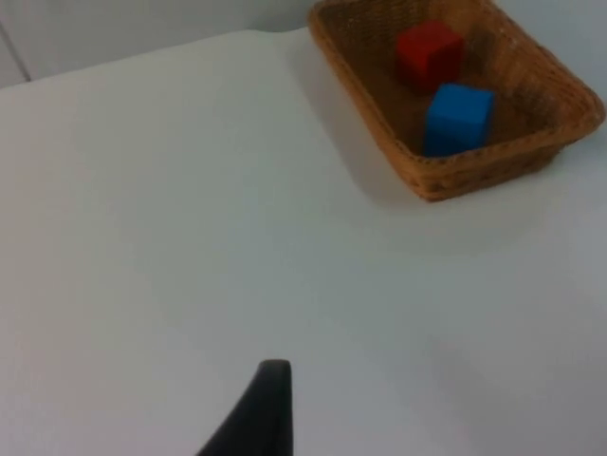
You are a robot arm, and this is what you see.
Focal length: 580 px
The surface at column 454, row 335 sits 45 cm from the camera.
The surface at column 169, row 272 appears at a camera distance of 50 cm.
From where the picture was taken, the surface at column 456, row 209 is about 53 cm away.
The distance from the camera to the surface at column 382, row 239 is 51 cm.
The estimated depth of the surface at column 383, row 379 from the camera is 43 cm.
